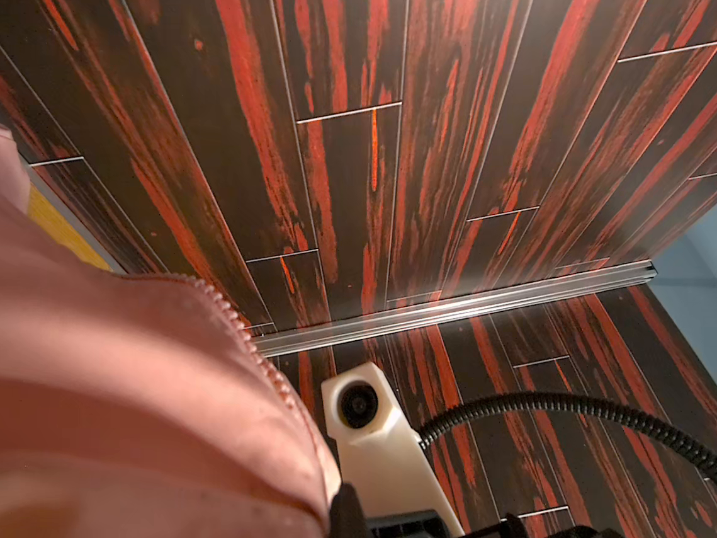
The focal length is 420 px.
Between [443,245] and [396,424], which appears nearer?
[396,424]

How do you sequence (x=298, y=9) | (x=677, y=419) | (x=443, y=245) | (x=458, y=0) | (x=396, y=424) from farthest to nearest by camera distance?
(x=677, y=419) → (x=443, y=245) → (x=458, y=0) → (x=298, y=9) → (x=396, y=424)

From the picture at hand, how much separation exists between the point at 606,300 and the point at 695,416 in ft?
0.76

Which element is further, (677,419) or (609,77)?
(677,419)

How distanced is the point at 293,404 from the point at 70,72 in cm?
38.3

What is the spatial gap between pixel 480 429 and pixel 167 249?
60.9 centimetres

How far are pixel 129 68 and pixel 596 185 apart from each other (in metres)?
0.61

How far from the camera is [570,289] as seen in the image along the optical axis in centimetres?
90.2

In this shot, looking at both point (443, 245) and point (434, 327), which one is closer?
point (443, 245)

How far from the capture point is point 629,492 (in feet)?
2.43

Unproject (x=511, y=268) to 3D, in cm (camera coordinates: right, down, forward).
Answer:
(27.8, 0.0, 81.5)

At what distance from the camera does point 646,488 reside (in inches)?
29.32

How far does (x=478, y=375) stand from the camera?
0.84 meters

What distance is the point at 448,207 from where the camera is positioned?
2.008 feet

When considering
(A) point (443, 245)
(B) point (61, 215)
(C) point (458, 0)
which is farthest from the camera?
(A) point (443, 245)

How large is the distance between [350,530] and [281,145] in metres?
0.42

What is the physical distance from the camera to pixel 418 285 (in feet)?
2.62

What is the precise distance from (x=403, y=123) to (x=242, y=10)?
19.9 cm

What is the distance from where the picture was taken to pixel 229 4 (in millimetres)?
327

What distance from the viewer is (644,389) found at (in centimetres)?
82.4

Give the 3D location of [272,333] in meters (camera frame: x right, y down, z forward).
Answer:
(-0.175, 0.122, 0.841)

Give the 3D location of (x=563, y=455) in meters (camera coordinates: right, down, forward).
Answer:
(0.348, 0.301, 0.768)

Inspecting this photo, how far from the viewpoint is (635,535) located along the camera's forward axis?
28.04 inches
